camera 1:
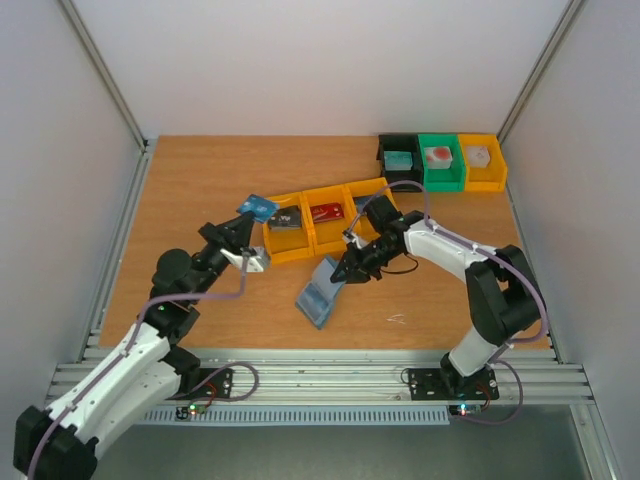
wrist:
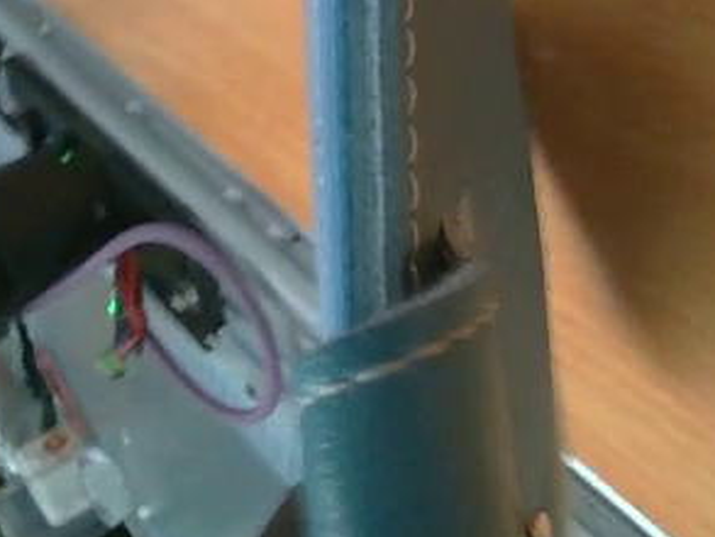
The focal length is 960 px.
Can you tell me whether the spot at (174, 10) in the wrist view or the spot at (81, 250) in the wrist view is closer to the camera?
spot at (174, 10) in the wrist view

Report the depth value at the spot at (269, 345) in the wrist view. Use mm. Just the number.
371

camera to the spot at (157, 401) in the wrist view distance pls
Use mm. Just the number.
605

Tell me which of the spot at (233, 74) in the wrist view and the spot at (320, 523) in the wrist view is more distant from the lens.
spot at (233, 74) in the wrist view

